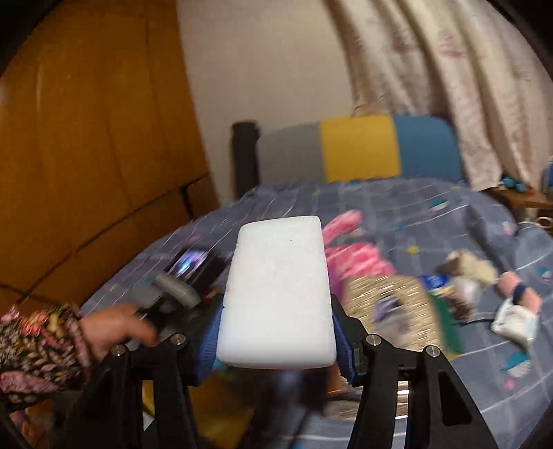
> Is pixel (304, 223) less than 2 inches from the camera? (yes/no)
no
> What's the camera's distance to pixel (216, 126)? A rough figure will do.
53 inches
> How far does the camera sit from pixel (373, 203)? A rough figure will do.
29 inches
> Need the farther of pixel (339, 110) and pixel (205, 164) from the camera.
pixel (205, 164)
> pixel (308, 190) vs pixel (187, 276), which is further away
pixel (308, 190)
